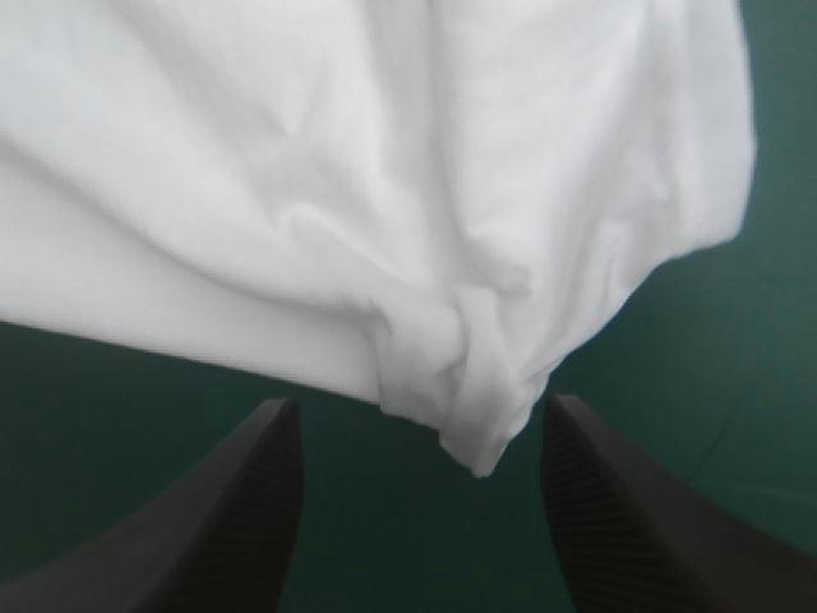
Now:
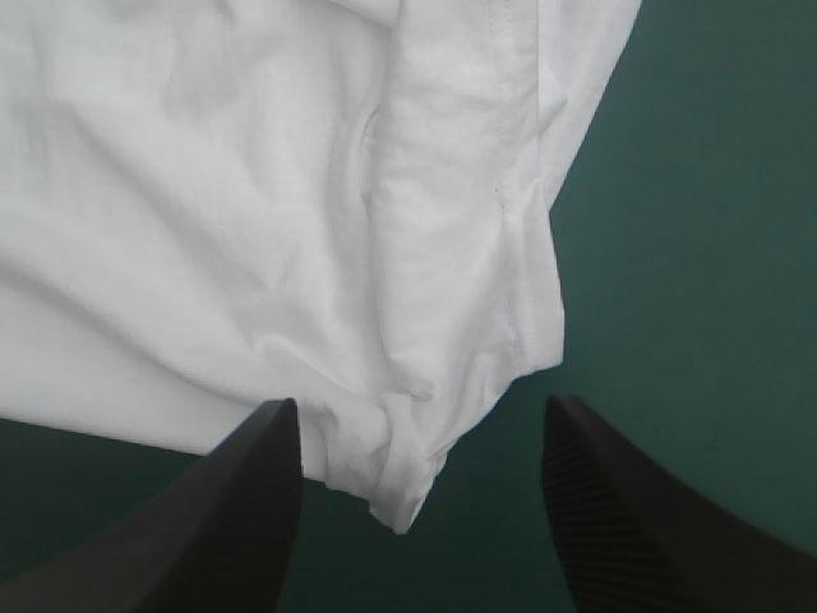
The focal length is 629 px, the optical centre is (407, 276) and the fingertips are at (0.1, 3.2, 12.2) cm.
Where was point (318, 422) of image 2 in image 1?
[365, 326]
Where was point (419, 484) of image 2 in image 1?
[509, 418]
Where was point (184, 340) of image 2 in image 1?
[183, 214]
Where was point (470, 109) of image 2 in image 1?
out of view
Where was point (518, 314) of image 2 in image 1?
[674, 154]
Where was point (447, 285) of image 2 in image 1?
[553, 113]
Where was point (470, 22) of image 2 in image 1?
out of view
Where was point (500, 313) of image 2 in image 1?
[642, 156]
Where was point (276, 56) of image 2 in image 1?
out of view
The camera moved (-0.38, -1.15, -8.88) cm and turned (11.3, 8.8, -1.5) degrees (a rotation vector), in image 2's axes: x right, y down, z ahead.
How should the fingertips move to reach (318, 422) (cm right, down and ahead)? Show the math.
Match in image 1: (365, 326)
Lens distortion: small
Without the rotation = (365, 326) rotated by (-11.3, -8.8, 1.5) degrees = (259, 455)
Parallax in x = 259 - 318 = -59 px
Pixels from centre = 259 - 407 = -148 px
Depth = (focal length * move right - pixels from centre * move ahead) / parallax = (629 * (-0.38) - (-148) * (-8.88)) / (-59) = (-239.02 - 1314.24) / (-59) = -1553.26 / (-59) = 26.3 cm
Right of the camera = (x - centre x) * depth / focal length = (318 - 407) * 26.3 / 629 = -3.7 cm
Down from the camera = (y - centre y) * depth / focal length = (422 - 276) * 26.3 / 629 = 6.1 cm
From the fingertips = (right, down, depth) - fingertips = (-3.7, 6.1, 26.3) - (0.1, 3.2, 12.2) = (-3.8, 2.9, 14.1) cm
Between the fingers? no
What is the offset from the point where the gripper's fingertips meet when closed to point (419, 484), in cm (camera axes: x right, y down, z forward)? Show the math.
Match in image 1: (509, 418)
Lens distortion: small
Without the rotation = (509, 418) rotated by (-11.3, -8.8, 1.5) degrees = (409, 555)
Parallax in y = 555 - 484 = 71 px
Pixels from centre = 555 - 276 = 279 px
Depth = (focal length * move down - pixels from centre * move ahead) / parallax = (629 * (-1.15) - 279 * (-8.88)) / 71 = (-723.35 - (-2477.52)) / 71 = 1754.17 / 71 = 24.7 cm
Right of the camera = (x - centre x) * depth / focal length = (419 - 407) * 24.7 / 629 = 0.5 cm
Down from the camera = (y - centre y) * depth / focal length = (484 - 276) * 24.7 / 629 = 8.2 cm
From the fingertips = (right, down, depth) - fingertips = (0.5, 8.2, 24.7) - (0.1, 3.2, 12.2) = (0.4, 5.0, 12.5) cm
Between the fingers? no
